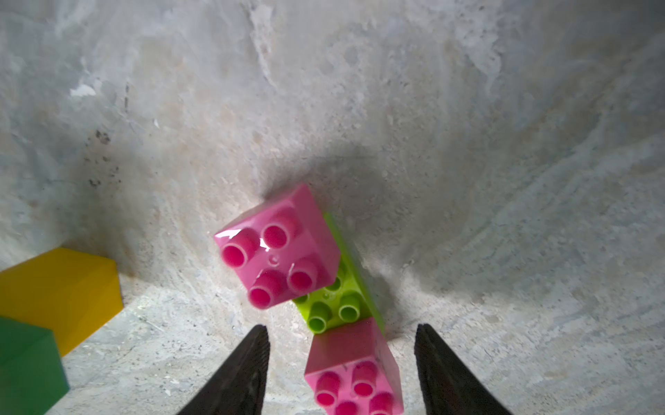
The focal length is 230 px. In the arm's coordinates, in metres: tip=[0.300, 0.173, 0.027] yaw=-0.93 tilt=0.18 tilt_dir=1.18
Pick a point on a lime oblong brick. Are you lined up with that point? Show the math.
Lime oblong brick: pixel (334, 302)
Going straight down, the gripper lands at: (339, 337)
Gap right in the picture ≈ -0.004 m
Gap up in the picture ≈ 0.008 m
Picture right, in the arm's axes = (cos(yaw), sin(yaw)) = (cos(-0.93), sin(-0.93)) = (0.598, -0.802)
Picture up, in the arm's axes = (-sin(yaw), cos(yaw)) = (0.802, 0.598)
Move = gap right * picture right + gap up * picture up = -0.004 * (0.598, -0.802) + 0.008 * (0.802, 0.598) = (0.004, 0.008) m
New position = tip + move = (0.300, 0.173) + (0.004, 0.008) = (0.304, 0.181) m
Distance to move = sqrt(0.004^2 + 0.008^2) = 0.009 m
Lined up (within 0.02 m)? 0.009 < 0.02, so yes
